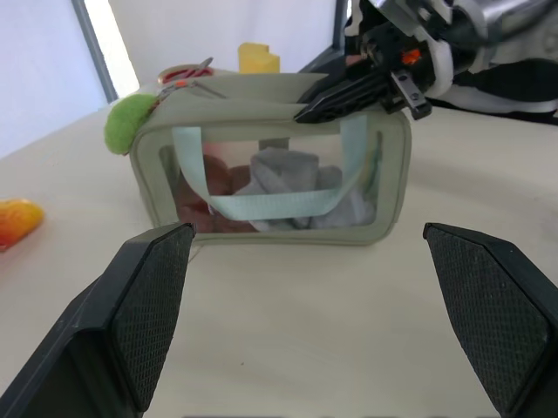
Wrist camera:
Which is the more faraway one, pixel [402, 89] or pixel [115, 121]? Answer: Pixel [115, 121]
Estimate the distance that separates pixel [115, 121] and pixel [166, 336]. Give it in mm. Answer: Approximately 260 mm
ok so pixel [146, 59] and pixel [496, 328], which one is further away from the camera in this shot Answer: Pixel [146, 59]
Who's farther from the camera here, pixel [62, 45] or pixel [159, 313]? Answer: Pixel [62, 45]
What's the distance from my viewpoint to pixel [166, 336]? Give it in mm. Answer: Approximately 78 mm
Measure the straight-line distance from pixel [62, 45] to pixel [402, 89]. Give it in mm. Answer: Approximately 855 mm
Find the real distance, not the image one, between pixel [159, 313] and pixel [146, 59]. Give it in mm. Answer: Approximately 932 mm
